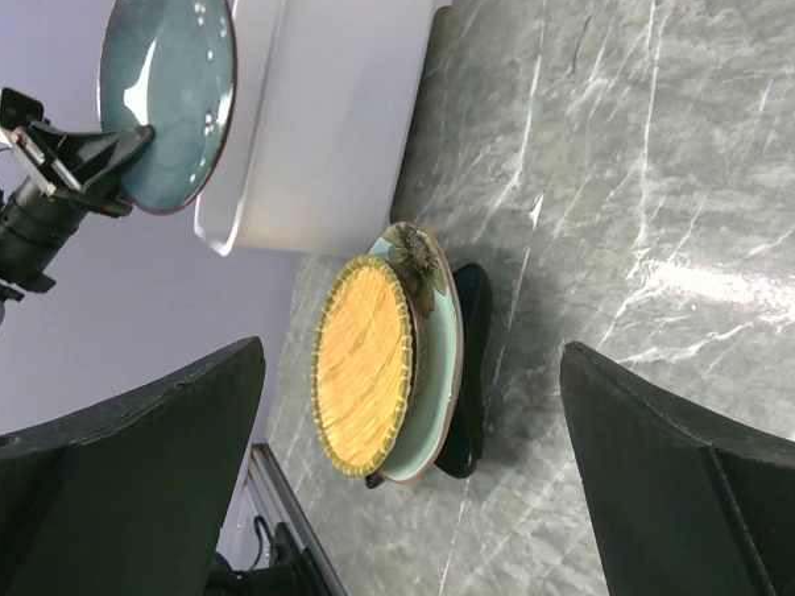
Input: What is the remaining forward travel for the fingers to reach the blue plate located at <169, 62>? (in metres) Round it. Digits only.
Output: 0.35
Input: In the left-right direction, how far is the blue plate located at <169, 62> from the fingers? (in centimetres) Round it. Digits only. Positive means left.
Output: 22
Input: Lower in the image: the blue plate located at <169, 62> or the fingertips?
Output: the fingertips
